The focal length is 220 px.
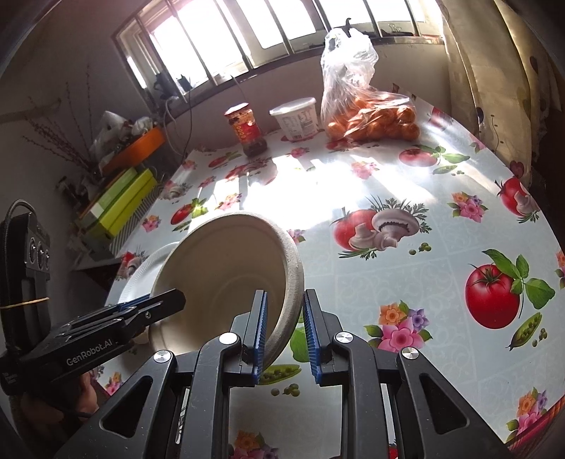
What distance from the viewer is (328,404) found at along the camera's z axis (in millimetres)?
132

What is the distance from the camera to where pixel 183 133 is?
69.7cm

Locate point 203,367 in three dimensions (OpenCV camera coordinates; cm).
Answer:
(-2.7, 4.3, 6.1)

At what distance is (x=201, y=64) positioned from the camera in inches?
20.35

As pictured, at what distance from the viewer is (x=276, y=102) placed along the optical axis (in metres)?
0.596

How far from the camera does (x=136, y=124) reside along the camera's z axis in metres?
0.561

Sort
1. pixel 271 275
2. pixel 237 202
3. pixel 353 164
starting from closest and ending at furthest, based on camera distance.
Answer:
1. pixel 271 275
2. pixel 353 164
3. pixel 237 202

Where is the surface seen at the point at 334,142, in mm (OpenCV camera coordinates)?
(113, -212, 428)

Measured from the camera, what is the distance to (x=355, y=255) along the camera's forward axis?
0.725ft

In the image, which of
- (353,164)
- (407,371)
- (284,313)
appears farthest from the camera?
(353,164)

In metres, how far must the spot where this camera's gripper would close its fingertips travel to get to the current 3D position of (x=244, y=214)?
0.069

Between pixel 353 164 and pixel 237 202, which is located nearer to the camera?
pixel 353 164

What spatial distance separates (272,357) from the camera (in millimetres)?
97

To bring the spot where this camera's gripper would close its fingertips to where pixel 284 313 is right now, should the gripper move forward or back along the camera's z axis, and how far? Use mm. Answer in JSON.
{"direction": "back", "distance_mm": 25}

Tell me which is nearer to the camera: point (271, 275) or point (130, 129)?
point (271, 275)

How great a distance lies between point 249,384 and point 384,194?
0.898 feet

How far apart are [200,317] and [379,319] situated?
155 millimetres

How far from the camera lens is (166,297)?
0.482 ft

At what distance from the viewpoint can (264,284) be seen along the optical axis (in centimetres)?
16.8

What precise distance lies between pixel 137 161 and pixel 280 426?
82.5 cm

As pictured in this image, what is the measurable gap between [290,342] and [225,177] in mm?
429

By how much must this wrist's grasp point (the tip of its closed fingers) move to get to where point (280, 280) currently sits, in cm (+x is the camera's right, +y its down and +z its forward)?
(-0.2, -0.8, 2.4)

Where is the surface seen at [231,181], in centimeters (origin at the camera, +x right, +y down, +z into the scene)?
(-11.4, -13.3, 47.1)

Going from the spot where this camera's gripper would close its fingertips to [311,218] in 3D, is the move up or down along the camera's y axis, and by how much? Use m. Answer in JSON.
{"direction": "up", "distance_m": 0.065}

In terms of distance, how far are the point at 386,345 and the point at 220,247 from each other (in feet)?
0.528

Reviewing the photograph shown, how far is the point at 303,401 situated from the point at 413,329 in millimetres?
108

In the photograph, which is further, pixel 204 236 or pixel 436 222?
pixel 436 222
